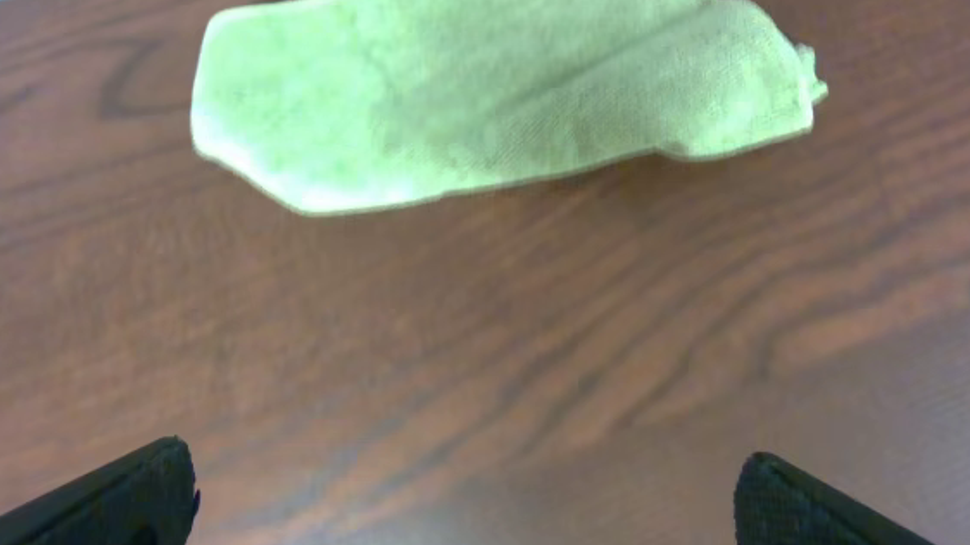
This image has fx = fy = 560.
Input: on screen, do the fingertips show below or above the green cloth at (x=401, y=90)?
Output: below
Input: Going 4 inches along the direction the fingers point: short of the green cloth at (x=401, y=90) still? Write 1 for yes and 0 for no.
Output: 1
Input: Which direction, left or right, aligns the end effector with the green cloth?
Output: left
